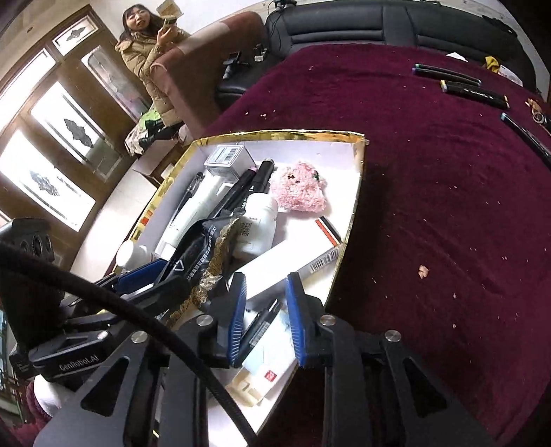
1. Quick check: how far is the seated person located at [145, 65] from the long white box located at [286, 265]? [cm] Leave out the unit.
132.5
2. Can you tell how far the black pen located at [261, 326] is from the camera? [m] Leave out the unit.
0.152
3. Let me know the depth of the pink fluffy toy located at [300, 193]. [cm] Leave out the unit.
18.7
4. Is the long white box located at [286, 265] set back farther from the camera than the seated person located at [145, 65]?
No.
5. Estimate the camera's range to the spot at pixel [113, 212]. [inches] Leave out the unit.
77.1
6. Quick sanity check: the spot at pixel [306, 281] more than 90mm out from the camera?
Yes.
